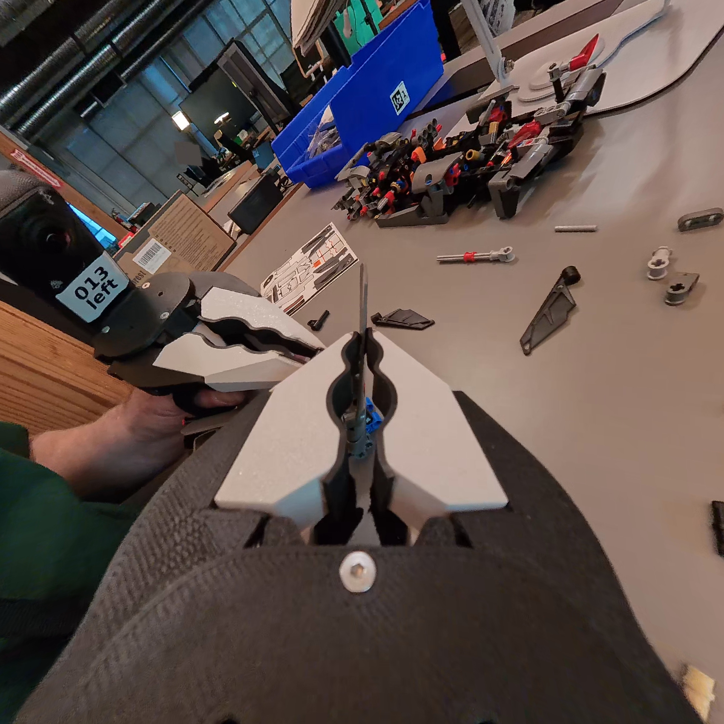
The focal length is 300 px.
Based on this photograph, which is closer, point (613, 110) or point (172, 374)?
point (172, 374)

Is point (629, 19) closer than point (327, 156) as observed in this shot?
Yes

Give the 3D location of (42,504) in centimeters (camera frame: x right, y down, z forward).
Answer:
(-21.3, 9.5, 20.2)

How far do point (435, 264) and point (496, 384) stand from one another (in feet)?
0.435

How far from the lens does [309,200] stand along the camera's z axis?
1.959ft

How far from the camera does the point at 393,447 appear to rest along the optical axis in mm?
76

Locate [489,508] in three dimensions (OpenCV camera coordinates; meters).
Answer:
(0.027, 0.030, 0.063)

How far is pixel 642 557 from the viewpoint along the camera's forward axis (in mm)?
105

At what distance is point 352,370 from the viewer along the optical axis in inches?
5.13

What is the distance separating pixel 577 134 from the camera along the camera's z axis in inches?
8.57

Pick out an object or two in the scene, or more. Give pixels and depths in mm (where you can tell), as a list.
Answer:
- partly built lego model (470, 164): 268 mm
- green sleeve (47, 521): 196 mm
- printed sticker sheet (309, 268): 412 mm
- thin dark grey panel (363, 298)

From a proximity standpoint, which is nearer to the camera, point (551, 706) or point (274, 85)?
point (551, 706)

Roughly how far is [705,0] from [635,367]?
1.128ft

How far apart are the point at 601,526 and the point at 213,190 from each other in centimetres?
231.8

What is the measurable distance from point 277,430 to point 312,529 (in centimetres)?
12.9

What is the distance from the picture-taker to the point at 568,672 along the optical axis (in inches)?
1.57

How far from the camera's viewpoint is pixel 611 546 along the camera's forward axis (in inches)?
4.33

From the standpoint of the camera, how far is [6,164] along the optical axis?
3.941m
